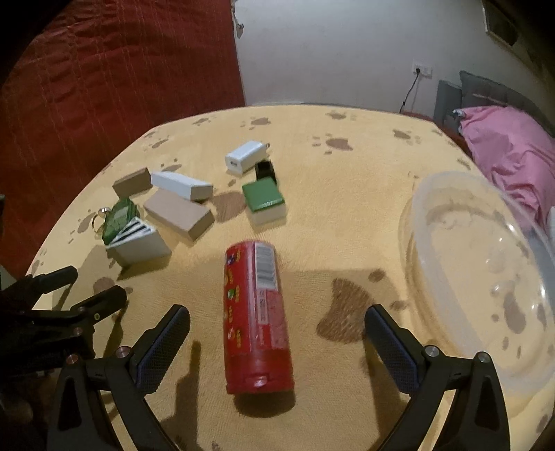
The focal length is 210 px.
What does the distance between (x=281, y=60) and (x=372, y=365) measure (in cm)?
173.9

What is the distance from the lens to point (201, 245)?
171 millimetres

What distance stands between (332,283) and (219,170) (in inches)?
7.61

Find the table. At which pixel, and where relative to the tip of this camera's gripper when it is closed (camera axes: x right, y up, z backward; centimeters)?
(312,146), offset (4.5, 17.0, -13.7)

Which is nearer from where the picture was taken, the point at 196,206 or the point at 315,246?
the point at 315,246

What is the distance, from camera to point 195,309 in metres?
0.135

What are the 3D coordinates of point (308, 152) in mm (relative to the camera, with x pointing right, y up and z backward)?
(38, 117, -255)

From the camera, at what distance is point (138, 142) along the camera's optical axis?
0.420m

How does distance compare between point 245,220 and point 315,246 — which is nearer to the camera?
point 315,246

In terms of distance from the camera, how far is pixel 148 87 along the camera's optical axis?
45.1cm

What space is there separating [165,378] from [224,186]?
0.624 ft

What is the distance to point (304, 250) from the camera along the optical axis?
15.8 centimetres

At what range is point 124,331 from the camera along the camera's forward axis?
12.3cm

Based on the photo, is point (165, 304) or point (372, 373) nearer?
point (372, 373)

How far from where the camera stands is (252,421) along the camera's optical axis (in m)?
0.087

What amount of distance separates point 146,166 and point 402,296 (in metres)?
0.393

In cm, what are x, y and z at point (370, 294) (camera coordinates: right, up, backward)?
(6.1, -3.3, -13.0)

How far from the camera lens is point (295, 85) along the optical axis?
1.275 meters

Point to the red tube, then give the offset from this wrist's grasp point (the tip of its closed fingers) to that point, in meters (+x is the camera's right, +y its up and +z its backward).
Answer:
(257, 312), offset (-0.012, 0.003, 0.026)
